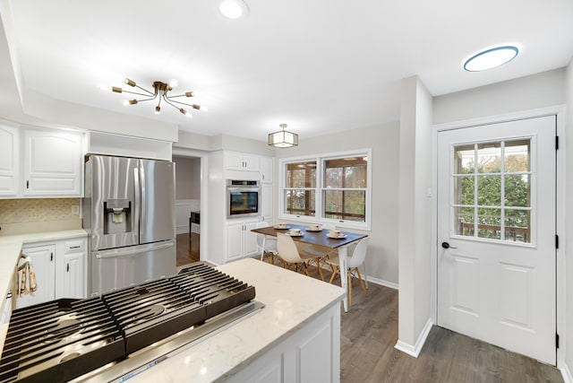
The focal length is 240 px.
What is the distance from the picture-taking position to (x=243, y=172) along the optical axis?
4566 mm

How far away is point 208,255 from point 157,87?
331 cm

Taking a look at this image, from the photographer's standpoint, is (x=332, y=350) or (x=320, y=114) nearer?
(x=332, y=350)

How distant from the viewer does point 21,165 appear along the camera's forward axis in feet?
8.25

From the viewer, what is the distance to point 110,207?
9.00ft

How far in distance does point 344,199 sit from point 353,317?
1998 millimetres

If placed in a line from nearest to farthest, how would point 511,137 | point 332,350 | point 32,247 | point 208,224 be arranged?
point 332,350
point 511,137
point 32,247
point 208,224

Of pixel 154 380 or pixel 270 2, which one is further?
pixel 270 2

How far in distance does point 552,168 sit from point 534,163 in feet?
0.37

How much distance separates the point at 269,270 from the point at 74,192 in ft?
8.96

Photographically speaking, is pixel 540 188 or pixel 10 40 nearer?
pixel 10 40

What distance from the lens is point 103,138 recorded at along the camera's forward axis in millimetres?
3209

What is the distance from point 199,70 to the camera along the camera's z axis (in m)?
2.02

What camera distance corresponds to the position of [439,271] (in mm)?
2408

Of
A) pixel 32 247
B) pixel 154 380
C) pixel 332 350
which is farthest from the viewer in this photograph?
pixel 32 247

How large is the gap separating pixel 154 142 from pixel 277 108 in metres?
1.91

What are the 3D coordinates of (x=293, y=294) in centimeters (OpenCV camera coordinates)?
(3, 53, 122)

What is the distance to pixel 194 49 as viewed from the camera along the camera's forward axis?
1.73 metres

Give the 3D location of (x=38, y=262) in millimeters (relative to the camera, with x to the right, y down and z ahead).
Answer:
(-2547, 725, 2451)

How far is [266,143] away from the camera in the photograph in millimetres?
4969

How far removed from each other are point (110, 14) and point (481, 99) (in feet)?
9.51

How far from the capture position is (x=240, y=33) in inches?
60.4

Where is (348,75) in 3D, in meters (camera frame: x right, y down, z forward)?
(0.54, -1.01, 2.09)
